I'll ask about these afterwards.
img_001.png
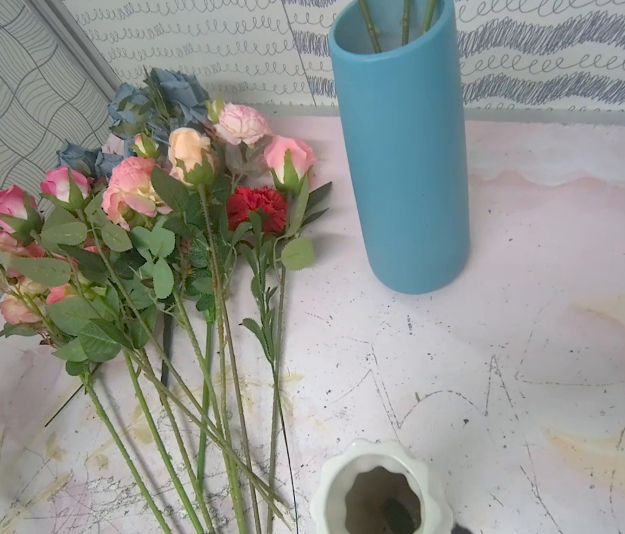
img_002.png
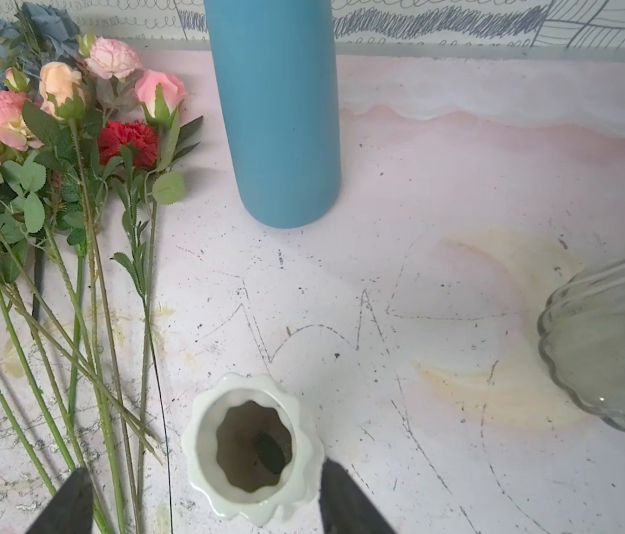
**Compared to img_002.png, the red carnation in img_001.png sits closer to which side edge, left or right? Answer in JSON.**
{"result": "right"}

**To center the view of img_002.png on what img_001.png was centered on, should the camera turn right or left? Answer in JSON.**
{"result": "left"}

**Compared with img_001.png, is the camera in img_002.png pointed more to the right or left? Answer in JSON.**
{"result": "right"}

